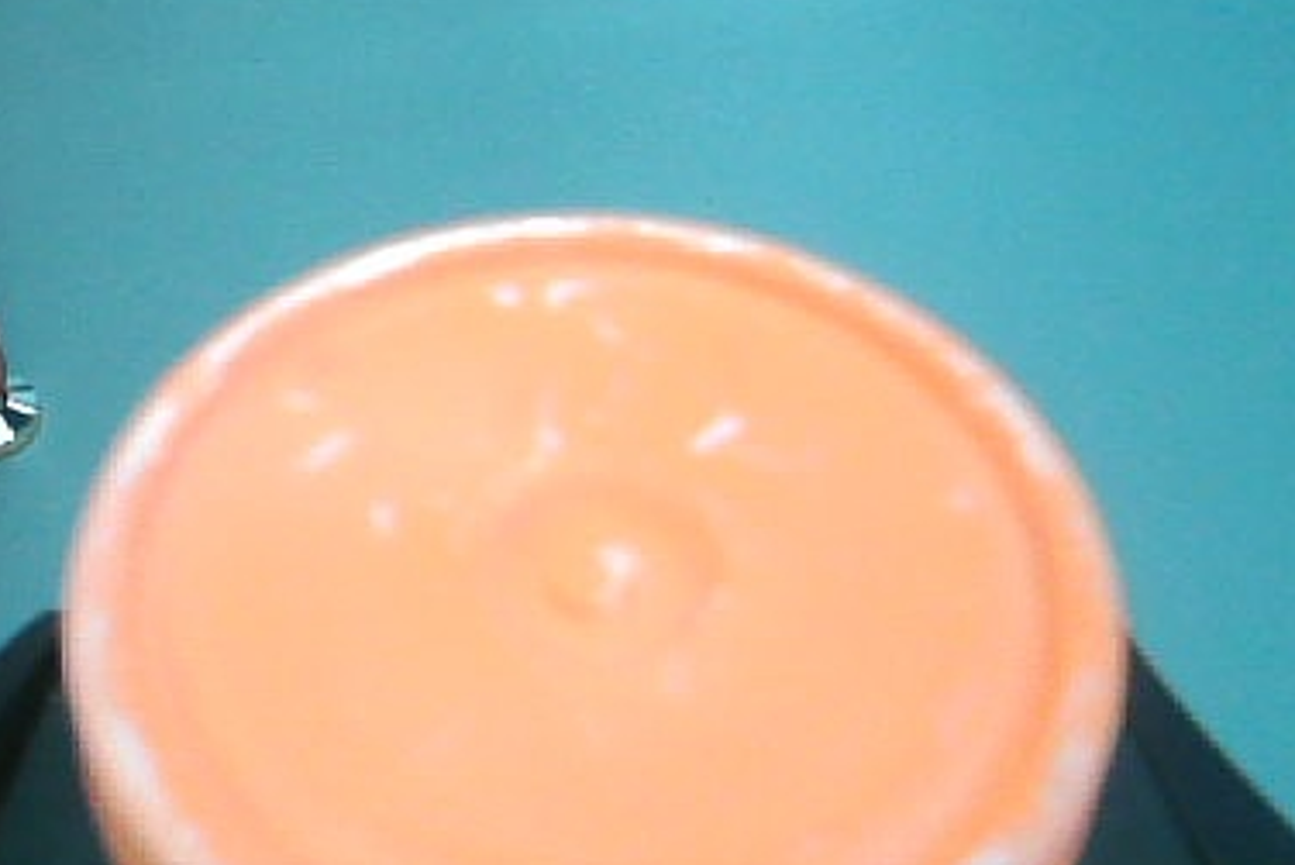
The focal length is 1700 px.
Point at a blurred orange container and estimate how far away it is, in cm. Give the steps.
Location: (594, 656)
Opposite edges: (67, 675), (1124, 675)
Apparent size = 1124 - 67 = 1057 px
Actual size ≈ 5.3 cm
Distance from the camera = focal length * actual size / apparent size = 1700 * 5.3 / 1057 = 8.5 cm
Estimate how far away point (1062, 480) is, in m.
0.093
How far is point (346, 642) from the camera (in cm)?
8.6
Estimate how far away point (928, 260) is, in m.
1.520
